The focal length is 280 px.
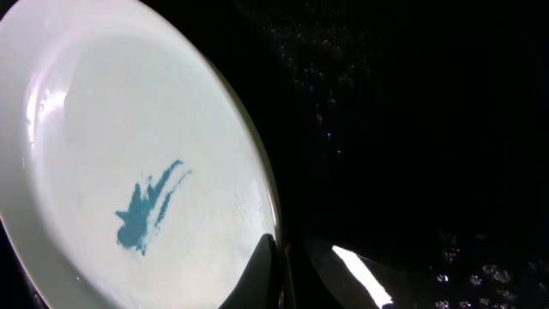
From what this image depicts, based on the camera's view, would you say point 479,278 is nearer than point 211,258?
Yes

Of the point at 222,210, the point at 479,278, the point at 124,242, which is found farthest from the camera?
the point at 124,242

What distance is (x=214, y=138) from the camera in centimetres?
10.8

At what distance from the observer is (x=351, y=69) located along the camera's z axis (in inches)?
3.28

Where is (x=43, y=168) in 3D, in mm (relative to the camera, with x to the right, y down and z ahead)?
(-133, 9, 160)

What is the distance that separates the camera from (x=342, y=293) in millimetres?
100

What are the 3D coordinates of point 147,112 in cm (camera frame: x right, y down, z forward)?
(-5.4, -1.8, 12.1)

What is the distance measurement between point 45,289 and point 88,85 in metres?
0.125

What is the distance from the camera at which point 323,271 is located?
102mm

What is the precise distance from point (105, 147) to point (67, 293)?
96mm

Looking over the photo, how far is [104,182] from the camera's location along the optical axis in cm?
14.1

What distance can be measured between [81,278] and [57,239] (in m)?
0.028

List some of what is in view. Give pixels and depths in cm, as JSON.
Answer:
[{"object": "pale bluish-white round plate", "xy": [129, 154], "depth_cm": 13.0}]

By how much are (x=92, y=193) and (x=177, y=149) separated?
2.63 inches

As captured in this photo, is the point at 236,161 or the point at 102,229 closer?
the point at 236,161

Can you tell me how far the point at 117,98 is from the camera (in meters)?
0.127

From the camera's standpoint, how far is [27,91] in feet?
0.486

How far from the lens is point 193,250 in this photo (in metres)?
0.124
